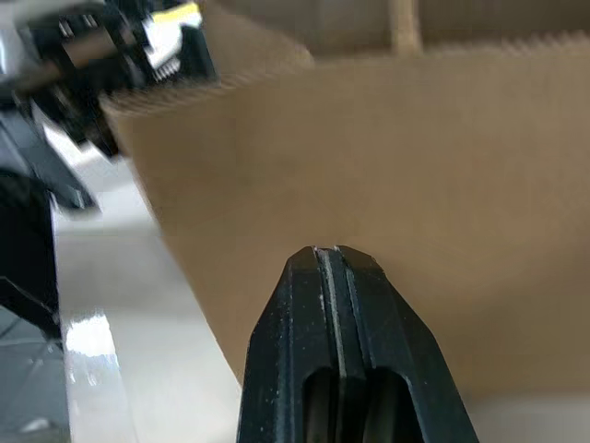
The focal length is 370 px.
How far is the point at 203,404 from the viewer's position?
15.5cm

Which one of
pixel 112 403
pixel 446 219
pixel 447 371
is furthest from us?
pixel 112 403

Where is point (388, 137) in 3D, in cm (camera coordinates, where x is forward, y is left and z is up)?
(7.7, -2.1, 1.8)

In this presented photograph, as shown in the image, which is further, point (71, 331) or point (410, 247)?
point (71, 331)

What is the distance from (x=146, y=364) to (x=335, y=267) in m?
0.140

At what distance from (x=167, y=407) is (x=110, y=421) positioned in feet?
0.085

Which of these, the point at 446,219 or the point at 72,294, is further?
the point at 72,294

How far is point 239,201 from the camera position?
87 millimetres

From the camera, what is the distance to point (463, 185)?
0.080 metres

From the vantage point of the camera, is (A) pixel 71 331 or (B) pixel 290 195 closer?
(B) pixel 290 195

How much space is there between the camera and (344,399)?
58mm

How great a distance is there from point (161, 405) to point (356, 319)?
0.438 feet

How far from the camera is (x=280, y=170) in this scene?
84 mm

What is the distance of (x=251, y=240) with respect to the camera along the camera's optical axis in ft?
0.296

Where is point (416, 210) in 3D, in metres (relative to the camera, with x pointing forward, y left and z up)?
(0.085, -0.029, 0.002)

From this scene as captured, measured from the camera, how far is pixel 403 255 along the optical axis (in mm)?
90

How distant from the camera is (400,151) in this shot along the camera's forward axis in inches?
3.10

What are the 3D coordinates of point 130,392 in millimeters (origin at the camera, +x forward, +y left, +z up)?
(166, 74, -79)

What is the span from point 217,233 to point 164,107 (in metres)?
0.031

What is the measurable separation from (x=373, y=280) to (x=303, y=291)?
0.014m

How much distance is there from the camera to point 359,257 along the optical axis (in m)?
0.077

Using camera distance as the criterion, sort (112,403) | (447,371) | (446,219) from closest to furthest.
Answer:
(447,371) < (446,219) < (112,403)
